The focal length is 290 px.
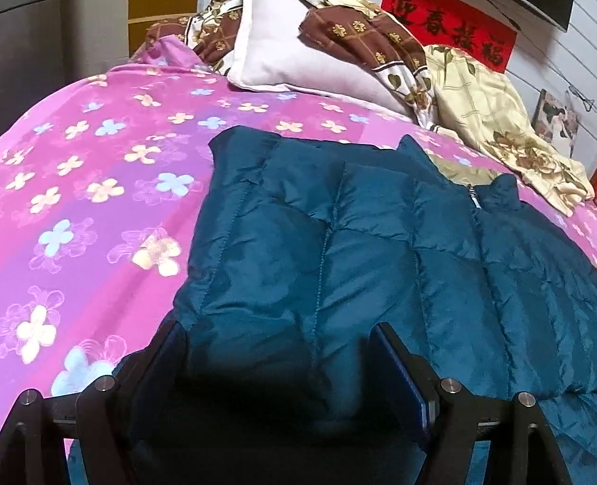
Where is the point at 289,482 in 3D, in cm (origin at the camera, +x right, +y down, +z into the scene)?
(-0.1, 9.6, 8.8)

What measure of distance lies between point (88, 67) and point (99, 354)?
1.509 metres

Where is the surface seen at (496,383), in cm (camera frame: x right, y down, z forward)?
(10.8, 7.3, 11.7)

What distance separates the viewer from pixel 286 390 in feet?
0.353

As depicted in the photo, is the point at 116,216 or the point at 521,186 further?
the point at 521,186

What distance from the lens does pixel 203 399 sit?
0.101 m

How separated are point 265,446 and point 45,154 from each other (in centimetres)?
41.2

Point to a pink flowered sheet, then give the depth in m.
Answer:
(44, 210), 0.203 m

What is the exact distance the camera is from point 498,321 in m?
0.145

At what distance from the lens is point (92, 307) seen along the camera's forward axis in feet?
0.503

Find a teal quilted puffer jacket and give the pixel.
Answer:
(375, 257)

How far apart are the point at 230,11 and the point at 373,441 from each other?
849 millimetres

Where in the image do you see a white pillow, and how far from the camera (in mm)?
(281, 49), 476 mm

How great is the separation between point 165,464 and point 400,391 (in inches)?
3.78

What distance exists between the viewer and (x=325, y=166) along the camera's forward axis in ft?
0.704

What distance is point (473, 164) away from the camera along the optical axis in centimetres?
45.1

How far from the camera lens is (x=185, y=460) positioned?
0.285ft

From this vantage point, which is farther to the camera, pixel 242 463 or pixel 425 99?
pixel 425 99

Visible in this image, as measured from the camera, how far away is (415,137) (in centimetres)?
46.1

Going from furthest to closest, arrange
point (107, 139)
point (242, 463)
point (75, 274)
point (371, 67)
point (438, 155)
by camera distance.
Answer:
point (371, 67) → point (438, 155) → point (107, 139) → point (75, 274) → point (242, 463)
